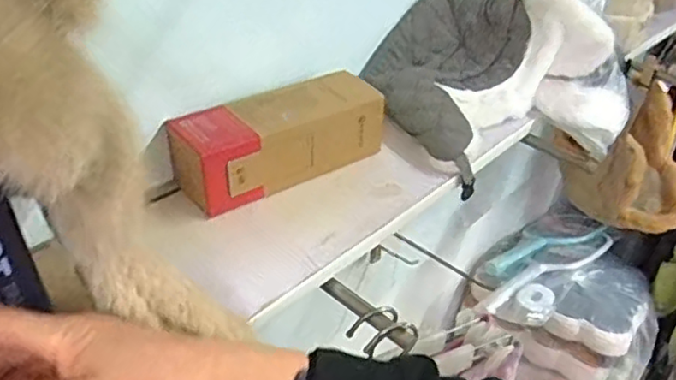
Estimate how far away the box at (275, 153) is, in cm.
69.2
